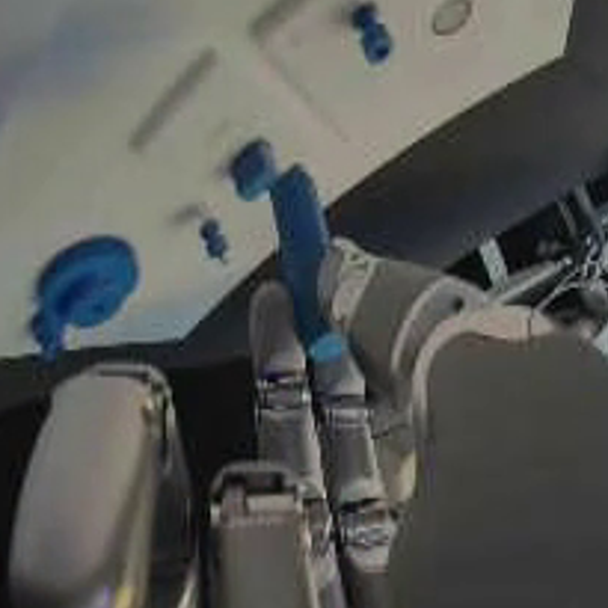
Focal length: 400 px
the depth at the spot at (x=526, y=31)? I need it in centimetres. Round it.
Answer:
21 cm
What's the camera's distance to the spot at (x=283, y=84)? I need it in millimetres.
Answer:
196 mm
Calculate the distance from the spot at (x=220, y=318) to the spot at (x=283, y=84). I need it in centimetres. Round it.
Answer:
26 cm
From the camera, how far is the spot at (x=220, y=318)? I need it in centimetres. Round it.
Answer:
42 cm
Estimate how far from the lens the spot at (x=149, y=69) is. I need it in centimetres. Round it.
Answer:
16 cm
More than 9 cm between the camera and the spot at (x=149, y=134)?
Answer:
yes
